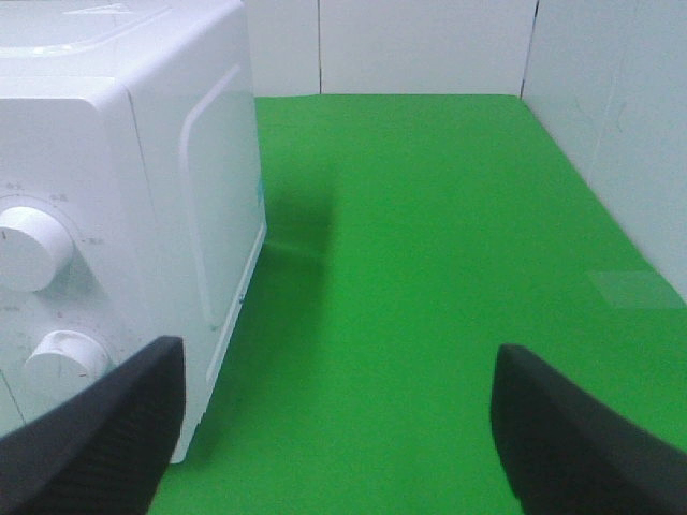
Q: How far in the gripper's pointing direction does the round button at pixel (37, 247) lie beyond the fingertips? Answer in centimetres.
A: 12.2
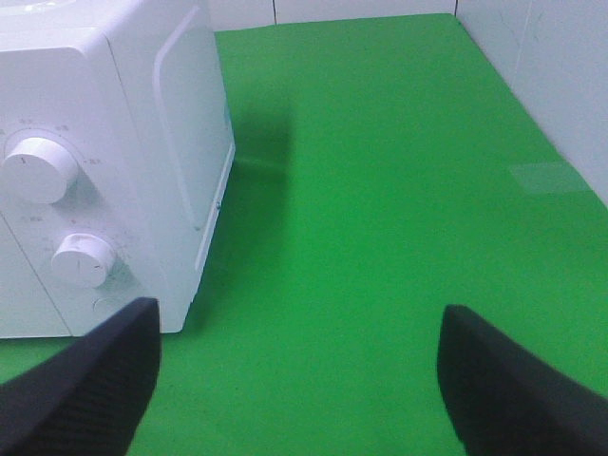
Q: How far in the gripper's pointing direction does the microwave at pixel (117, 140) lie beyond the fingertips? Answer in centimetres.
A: 17.3
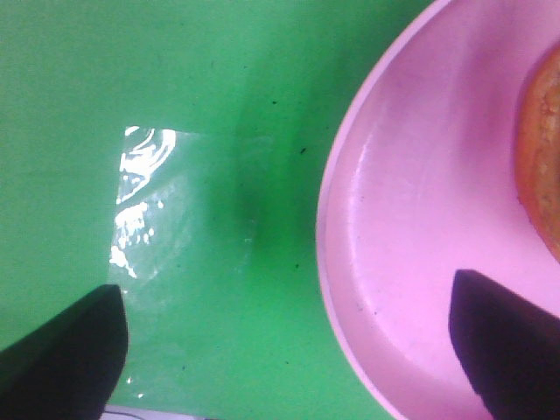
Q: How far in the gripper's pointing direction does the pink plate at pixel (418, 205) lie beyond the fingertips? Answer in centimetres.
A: 6.9
